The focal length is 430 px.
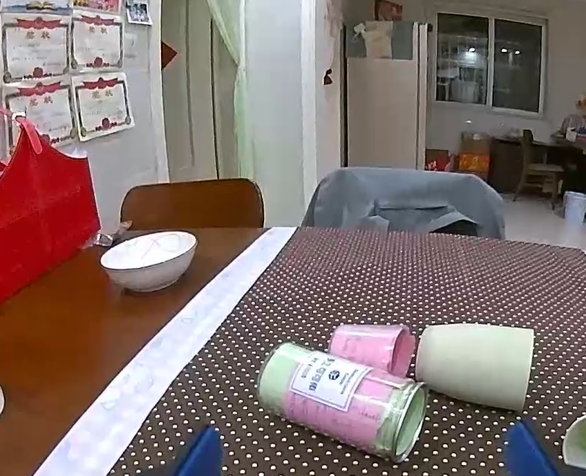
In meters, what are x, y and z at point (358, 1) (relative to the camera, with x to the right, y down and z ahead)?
(0.575, -2.566, 4.025)

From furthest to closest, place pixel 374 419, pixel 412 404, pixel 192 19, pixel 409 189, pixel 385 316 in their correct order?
pixel 192 19 → pixel 409 189 → pixel 385 316 → pixel 412 404 → pixel 374 419

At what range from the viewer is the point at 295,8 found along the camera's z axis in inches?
87.95

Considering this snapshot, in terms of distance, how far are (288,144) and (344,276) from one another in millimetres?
1928

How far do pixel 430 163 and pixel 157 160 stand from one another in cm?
374.8

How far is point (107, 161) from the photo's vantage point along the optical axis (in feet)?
4.322

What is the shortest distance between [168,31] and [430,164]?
11.133 feet

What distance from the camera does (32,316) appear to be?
618 millimetres

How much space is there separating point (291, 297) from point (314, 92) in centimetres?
201.1

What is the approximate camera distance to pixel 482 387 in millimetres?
329

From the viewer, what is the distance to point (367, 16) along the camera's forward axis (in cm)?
390.7

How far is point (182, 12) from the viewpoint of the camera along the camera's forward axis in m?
2.181

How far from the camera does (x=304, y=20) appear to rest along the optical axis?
7.366 feet

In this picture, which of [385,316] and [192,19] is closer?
[385,316]

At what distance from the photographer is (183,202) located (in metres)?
1.127

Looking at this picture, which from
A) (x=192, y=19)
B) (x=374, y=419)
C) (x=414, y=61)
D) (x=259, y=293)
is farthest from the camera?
(x=414, y=61)

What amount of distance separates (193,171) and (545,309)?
225.0cm

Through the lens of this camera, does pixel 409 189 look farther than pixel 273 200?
No

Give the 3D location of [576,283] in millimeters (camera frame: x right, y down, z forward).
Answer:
(460, 59, 583)

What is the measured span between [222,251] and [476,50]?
4.791 metres

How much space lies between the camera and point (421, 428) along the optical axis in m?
0.324

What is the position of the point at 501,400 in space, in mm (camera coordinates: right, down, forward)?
(182, 140, 323)

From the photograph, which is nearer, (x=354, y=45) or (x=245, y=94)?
(x=245, y=94)
